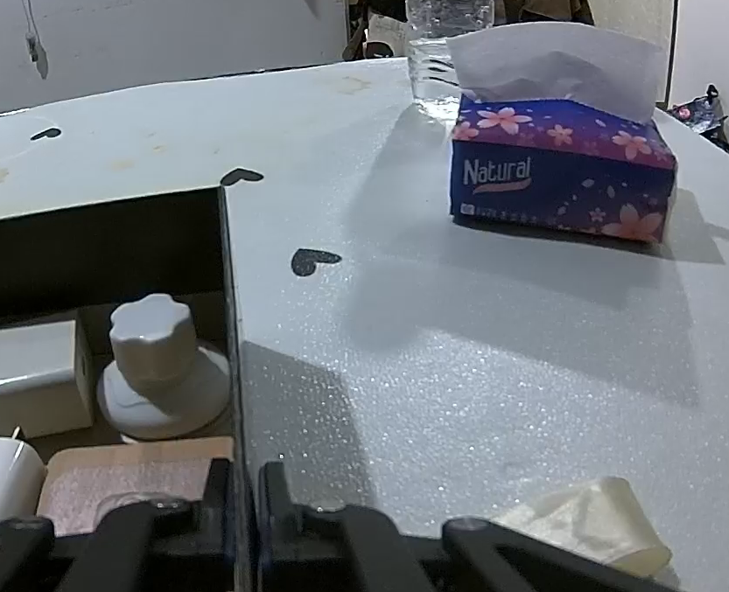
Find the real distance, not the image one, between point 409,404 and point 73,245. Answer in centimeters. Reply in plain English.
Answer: roughly 13.6 cm
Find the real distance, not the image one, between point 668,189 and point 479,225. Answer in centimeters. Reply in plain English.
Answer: roughly 10.3 cm
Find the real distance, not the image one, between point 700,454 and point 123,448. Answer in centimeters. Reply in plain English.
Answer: roughly 19.7 cm
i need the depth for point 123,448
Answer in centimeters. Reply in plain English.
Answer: Approximately 18.8 cm.
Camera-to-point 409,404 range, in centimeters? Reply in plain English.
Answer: Approximately 23.1 cm.
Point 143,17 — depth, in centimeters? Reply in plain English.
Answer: The depth is 104.1 cm.
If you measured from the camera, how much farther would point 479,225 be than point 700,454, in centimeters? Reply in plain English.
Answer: Point 479,225 is farther by 13.5 cm.
